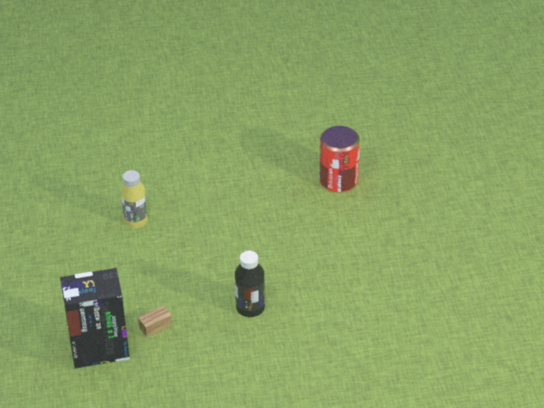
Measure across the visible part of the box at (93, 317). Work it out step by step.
Physical size ≈ 9.1 cm
Edges: (67, 322), (123, 313)
Size in pixels = √((123 - 67)² + (322 - 313)²) = 57 px
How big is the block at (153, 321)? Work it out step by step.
Physical size ≈ 5.8 cm
Edges: (139, 328), (170, 314)
Size in pixels = √((170 - 139)² + (328 - 314)²) = 34 px
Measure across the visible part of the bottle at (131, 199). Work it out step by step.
Physical size ≈ 4.2 cm
Edges: (121, 200), (144, 198)
Size in pixels = √((144 - 121)² + (200 - 198)²) = 23 px
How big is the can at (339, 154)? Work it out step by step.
Physical size ≈ 12.4 cm
Edges: (339, 126), (339, 191)
Size in pixels = 191 - 126 = 65 px
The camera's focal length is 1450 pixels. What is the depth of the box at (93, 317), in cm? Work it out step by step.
Depth = focal length × physical size / size in pixels = 1450 × 9.1 / 57 = 231.5 cm
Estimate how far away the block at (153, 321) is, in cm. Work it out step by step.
Depth = focal length × physical size / size in pixels = 1450 × 5.8 / 34 = 247.4 cm
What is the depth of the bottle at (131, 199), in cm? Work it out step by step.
Depth = focal length × physical size / size in pixels = 1450 × 4.2 / 23 = 264.8 cm
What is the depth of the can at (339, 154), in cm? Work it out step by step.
Depth = focal length × physical size / size in pixels = 1450 × 12.4 / 65 = 276.6 cm
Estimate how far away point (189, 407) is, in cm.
236.5
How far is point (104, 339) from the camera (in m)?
2.395
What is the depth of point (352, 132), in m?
2.698
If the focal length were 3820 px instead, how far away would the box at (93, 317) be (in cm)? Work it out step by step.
Depth = focal length × physical size / size in pixels = 3820 × 9.1 / 57 = 609.9 cm
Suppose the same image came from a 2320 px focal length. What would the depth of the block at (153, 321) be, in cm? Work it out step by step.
Depth = focal length × physical size / size in pixels = 2320 × 5.8 / 34 = 395.8 cm
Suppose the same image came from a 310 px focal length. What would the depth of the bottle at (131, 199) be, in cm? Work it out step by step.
Depth = focal length × physical size / size in pixels = 310 × 4.2 / 23 = 56.6 cm
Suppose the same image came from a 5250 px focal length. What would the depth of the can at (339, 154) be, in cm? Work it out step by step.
Depth = focal length × physical size / size in pixels = 5250 × 12.4 / 65 = 1001.5 cm
